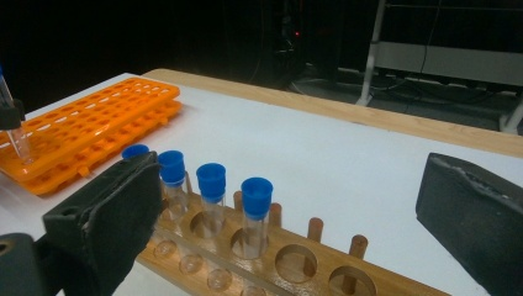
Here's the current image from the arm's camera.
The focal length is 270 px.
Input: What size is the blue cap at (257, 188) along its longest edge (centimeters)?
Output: 2.1 cm.
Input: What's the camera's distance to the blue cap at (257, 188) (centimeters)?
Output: 14.4 cm.
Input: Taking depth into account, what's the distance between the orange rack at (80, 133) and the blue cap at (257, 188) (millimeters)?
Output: 302 mm.
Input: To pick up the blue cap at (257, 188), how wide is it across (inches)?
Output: 0.6 in.
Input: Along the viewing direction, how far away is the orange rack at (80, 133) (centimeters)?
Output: 33.9 cm.
